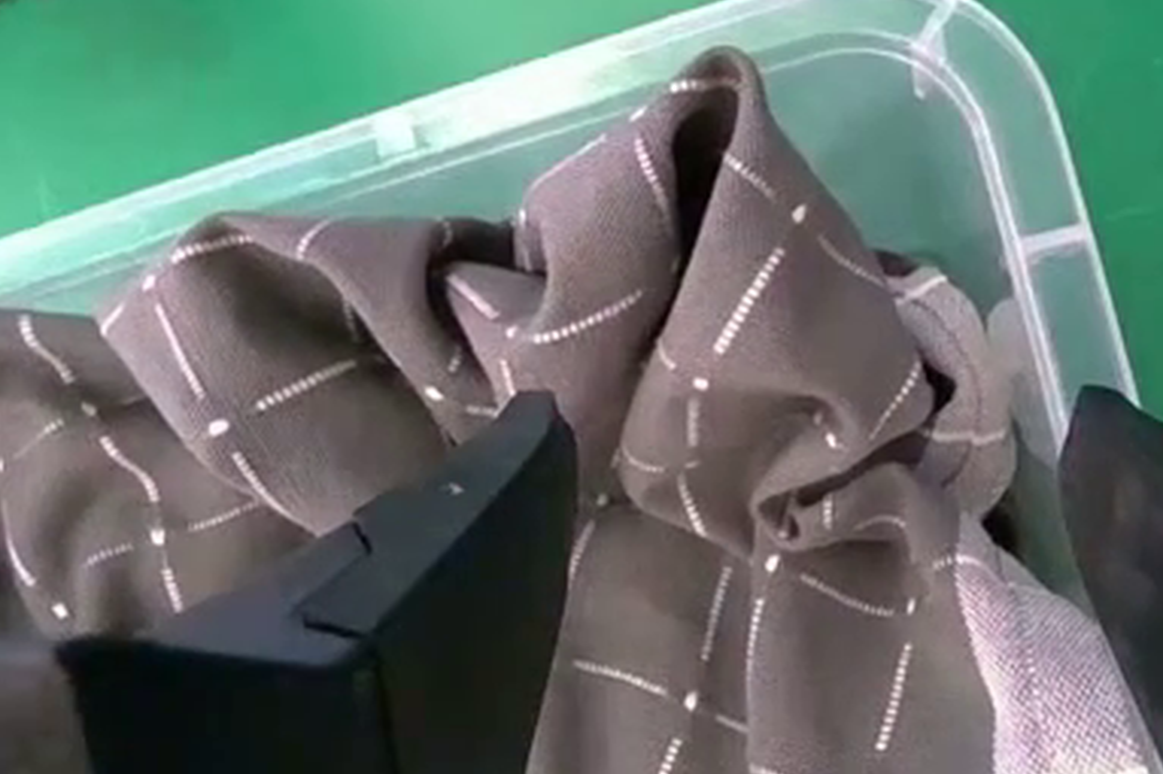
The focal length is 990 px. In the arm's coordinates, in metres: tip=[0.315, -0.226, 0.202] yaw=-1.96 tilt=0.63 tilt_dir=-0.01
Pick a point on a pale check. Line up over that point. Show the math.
Pale check: pixel (748, 353)
Spot straight below the gripper: (887, 470)
Offset right in the picture: about -0.018 m
Offset up in the picture: about 0.017 m
Picture right, in the arm's axes = (cos(yaw), sin(yaw)) = (cos(-1.96), sin(-1.96)) = (-0.379, -0.925)
Picture up, in the arm's axes = (-sin(yaw), cos(yaw)) = (0.925, -0.379)
Move = offset right * picture right + offset up * picture up = -0.018 * (-0.379, -0.925) + 0.017 * (0.925, -0.379) = (0.023, 0.010) m
Goal = tip + move = (0.315, -0.226) + (0.023, 0.010) = (0.338, -0.216) m
Distance to move = sqrt(0.023^2 + 0.010^2) = 0.025 m
Lined up already (within 0.02 m)? 0.025 >= 0.02, so no
